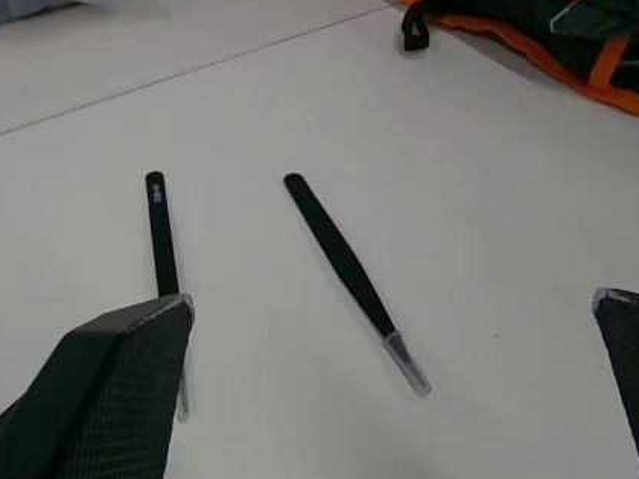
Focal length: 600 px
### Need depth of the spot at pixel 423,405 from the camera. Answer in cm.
18.5 cm

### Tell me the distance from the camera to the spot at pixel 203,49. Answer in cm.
36.0 cm

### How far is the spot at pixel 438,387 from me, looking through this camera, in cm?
18.9 cm

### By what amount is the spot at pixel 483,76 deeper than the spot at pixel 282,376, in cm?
12.8 cm

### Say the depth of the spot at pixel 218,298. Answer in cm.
22.1 cm

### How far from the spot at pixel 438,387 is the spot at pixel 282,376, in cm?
5.1 cm

